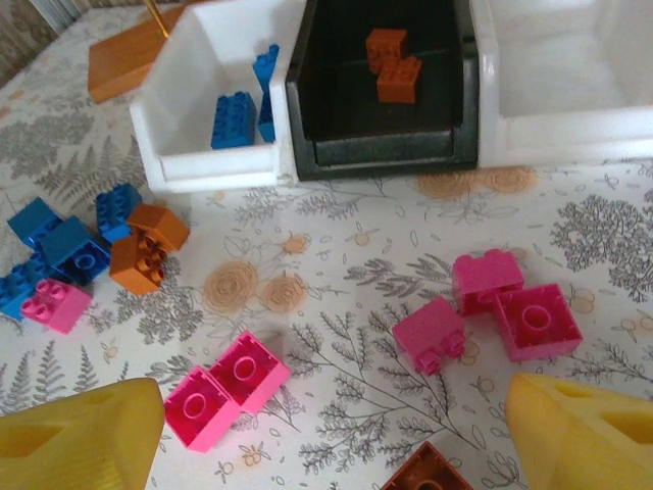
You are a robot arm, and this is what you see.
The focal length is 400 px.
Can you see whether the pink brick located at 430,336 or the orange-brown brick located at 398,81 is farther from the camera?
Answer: the orange-brown brick
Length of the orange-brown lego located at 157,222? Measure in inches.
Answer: roughly 1.7 in
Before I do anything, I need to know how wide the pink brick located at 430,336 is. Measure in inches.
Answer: roughly 1.3 in
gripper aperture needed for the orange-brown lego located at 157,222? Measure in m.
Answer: roughly 0.025 m
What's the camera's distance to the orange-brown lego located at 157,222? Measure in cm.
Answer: roughly 28.5 cm
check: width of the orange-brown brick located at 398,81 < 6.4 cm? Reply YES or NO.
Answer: YES
